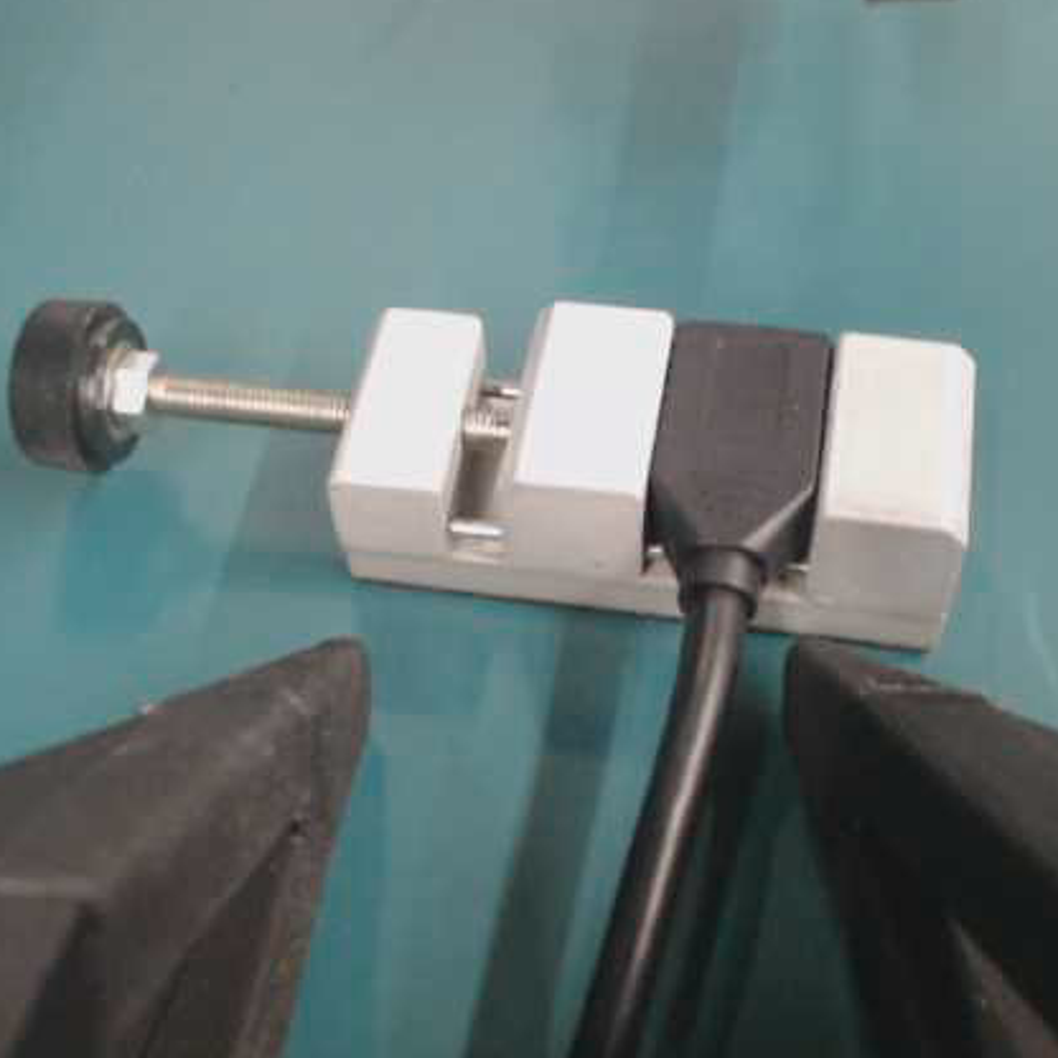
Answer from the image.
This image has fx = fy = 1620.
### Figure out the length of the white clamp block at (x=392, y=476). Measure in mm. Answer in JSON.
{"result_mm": 28}

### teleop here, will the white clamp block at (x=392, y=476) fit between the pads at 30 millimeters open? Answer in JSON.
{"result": true}

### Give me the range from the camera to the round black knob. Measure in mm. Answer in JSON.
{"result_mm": 171}

